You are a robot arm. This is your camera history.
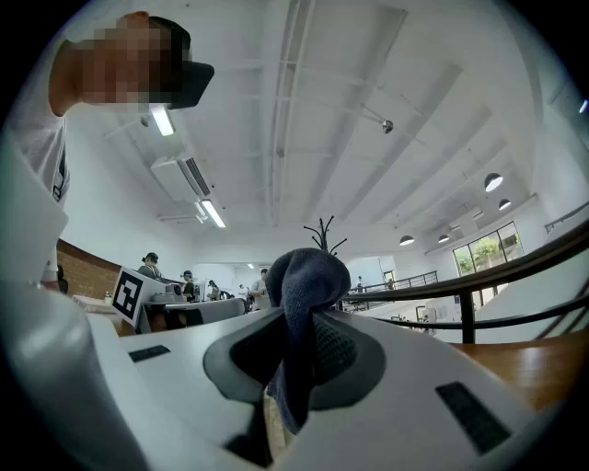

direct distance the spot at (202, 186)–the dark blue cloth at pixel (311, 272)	3.57 meters.
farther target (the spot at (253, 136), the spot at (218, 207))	The spot at (218, 207).
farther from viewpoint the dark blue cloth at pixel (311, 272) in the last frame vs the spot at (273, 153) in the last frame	The spot at (273, 153) in the last frame.
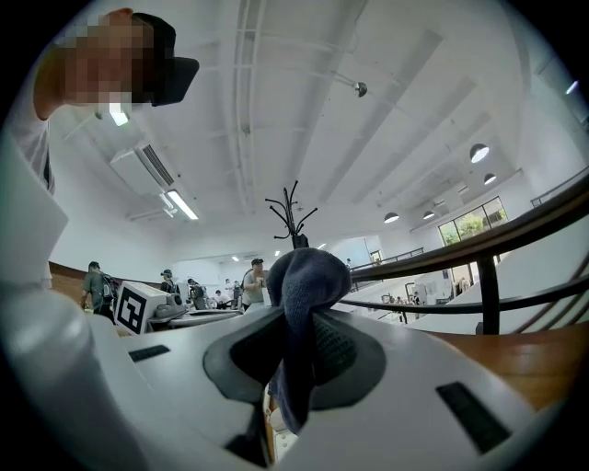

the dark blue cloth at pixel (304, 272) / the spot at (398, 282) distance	6.89 meters.
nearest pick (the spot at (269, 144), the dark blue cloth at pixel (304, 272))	The dark blue cloth at pixel (304, 272).
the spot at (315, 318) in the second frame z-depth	0.09 meters.
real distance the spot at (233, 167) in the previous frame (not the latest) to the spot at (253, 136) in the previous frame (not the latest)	1.02 meters.
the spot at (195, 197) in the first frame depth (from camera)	2.90 meters.
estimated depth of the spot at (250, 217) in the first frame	5.12 meters.
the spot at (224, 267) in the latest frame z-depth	5.34 meters.
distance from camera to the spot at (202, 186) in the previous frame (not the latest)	2.69 meters.
